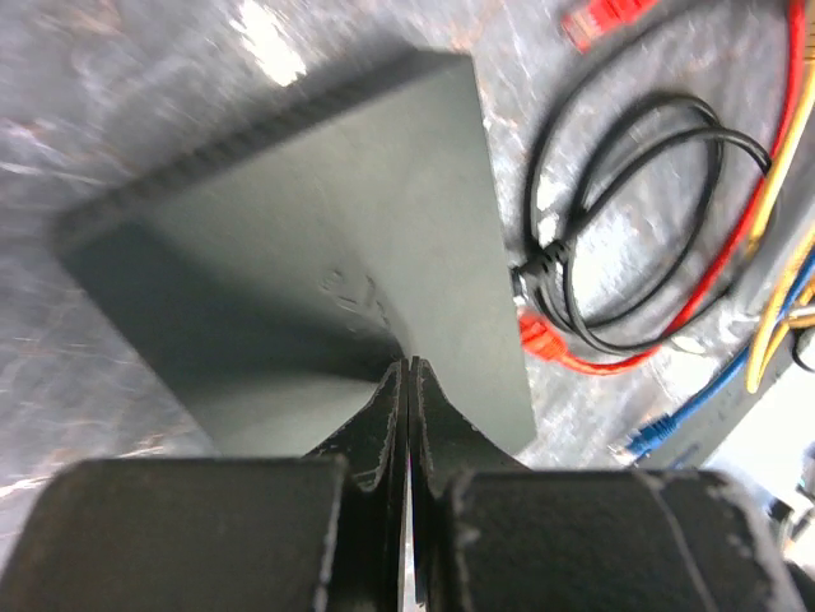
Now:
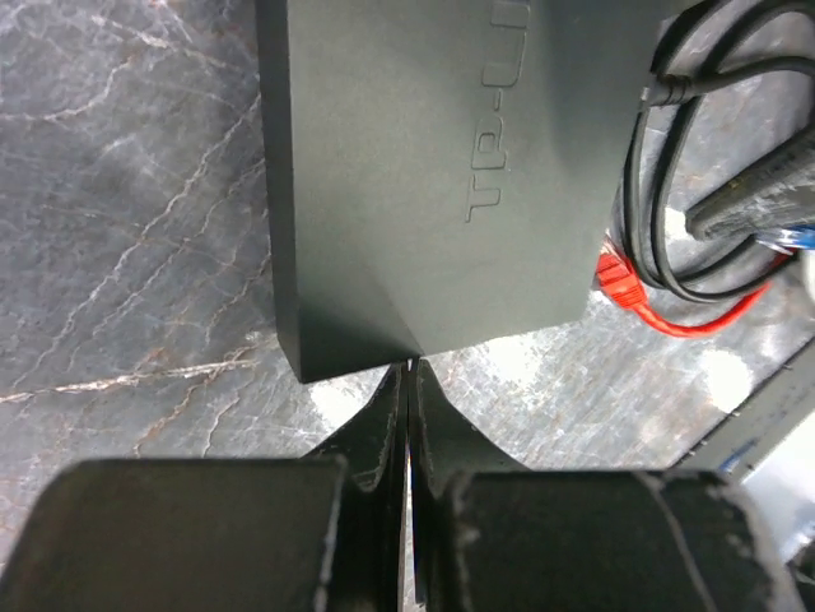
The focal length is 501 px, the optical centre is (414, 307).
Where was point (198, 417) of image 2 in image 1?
hidden
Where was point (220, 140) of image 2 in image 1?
hidden
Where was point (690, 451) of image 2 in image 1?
[635, 464]
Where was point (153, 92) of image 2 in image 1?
[24, 216]
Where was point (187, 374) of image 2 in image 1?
hidden
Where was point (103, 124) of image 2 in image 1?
out of view
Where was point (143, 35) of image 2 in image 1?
[6, 165]
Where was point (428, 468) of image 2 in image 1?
on the gripper
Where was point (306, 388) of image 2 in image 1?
hidden
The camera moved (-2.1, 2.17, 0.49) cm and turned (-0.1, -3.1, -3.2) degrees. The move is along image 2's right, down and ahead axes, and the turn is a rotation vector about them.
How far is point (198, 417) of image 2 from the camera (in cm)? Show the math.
In image 1: hidden, so can't triangulate
Depth ≈ 14.9 cm
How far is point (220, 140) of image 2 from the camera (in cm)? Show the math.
In image 1: hidden, so can't triangulate
Depth ≈ 11.7 cm
